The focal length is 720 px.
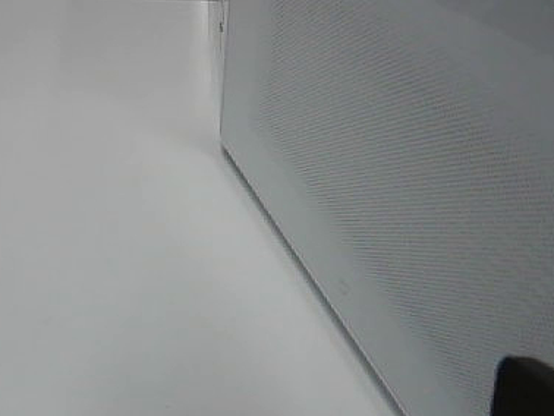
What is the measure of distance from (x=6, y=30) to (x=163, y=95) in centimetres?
16.3

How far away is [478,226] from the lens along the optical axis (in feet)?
0.955

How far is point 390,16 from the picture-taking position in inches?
11.94

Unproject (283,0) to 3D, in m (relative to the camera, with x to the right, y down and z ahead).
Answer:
(0.003, -0.108, 0.381)

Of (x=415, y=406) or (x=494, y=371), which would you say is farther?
(x=415, y=406)

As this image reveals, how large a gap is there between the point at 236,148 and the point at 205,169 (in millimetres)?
27

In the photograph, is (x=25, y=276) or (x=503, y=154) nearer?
(x=503, y=154)

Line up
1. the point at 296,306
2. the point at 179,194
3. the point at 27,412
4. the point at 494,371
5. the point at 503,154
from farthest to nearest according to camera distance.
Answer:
1. the point at 179,194
2. the point at 296,306
3. the point at 27,412
4. the point at 494,371
5. the point at 503,154

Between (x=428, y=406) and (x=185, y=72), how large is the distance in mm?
327

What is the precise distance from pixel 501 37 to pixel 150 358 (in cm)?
24.4

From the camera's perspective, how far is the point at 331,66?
0.353 metres

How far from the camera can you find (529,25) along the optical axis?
0.242 m

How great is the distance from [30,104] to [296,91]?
24.3 centimetres

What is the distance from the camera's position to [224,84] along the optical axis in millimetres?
473

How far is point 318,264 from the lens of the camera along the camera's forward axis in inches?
16.94

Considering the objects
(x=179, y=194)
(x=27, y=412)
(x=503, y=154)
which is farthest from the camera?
(x=179, y=194)

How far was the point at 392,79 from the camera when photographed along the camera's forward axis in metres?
0.314

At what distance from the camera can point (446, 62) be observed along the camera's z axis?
0.282m

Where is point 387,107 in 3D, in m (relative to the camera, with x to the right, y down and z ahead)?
(0.048, -0.044, 0.323)

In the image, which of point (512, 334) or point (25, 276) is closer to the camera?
point (512, 334)

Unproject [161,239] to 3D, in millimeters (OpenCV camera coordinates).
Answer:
(-73, 20, 452)

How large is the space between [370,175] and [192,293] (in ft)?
0.450

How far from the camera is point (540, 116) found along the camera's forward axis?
9.81 inches
